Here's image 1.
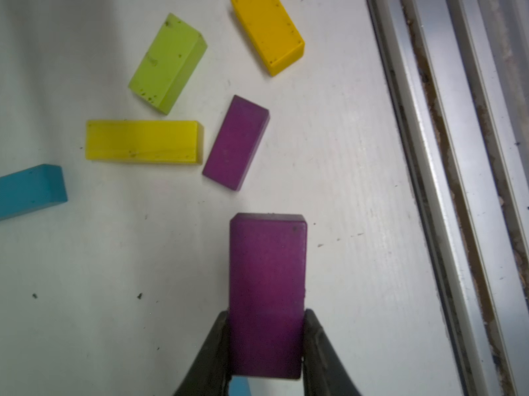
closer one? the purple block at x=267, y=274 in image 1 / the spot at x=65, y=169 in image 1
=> purple block at x=267, y=274 in image 1
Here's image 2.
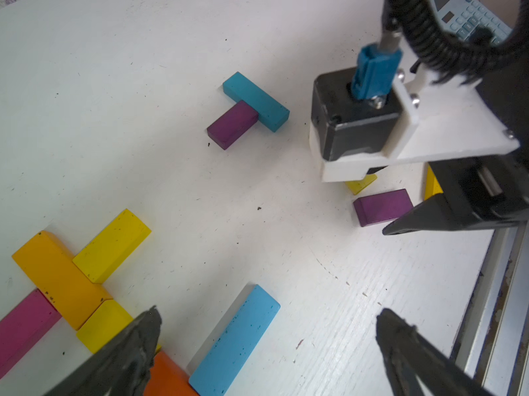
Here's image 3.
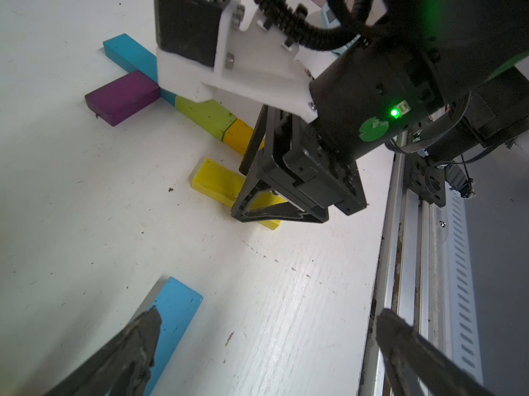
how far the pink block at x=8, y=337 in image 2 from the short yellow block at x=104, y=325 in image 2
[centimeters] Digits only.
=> 7.1
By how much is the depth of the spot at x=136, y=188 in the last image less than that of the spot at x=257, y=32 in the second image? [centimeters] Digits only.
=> 15.1
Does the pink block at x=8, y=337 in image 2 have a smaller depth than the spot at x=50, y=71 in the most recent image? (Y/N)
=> Y.
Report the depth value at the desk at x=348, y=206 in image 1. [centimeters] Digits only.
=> 16.5
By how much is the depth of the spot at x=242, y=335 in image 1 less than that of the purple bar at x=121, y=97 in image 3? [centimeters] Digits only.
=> 12.6
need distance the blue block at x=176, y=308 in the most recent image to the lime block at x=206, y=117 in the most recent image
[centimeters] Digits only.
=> 17.2
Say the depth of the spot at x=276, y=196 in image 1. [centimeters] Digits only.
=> 17.1
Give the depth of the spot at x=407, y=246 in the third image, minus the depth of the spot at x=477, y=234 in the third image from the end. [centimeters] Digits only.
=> 12.4
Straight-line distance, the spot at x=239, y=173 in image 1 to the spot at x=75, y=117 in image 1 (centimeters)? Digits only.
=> 15.1
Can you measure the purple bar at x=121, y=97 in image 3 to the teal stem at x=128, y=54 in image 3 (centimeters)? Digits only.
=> 5.9
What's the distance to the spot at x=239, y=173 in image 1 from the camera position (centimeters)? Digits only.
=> 16.2
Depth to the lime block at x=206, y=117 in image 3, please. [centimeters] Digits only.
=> 23.5
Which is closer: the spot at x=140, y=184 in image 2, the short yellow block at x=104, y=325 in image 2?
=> short yellow block at x=104, y=325 in image 2
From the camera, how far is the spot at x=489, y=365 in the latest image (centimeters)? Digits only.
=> 24.3
